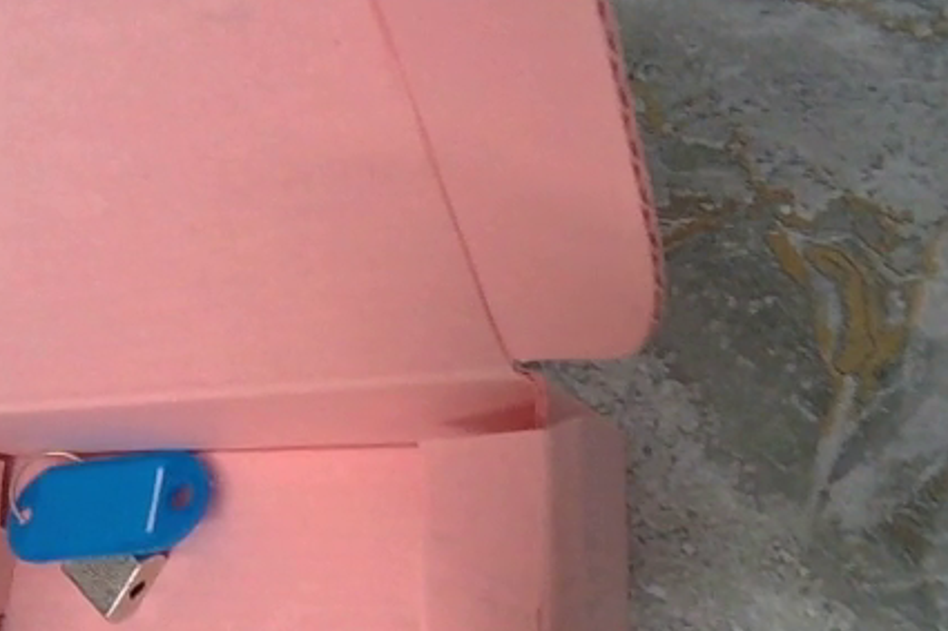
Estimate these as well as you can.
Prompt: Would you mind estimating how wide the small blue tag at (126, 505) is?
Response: About 2.1 cm.

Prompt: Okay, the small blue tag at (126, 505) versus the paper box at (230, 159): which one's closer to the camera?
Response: The paper box, by the look of it.

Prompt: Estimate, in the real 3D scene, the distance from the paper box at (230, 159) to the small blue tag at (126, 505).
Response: About 10.0 cm, straight-line.

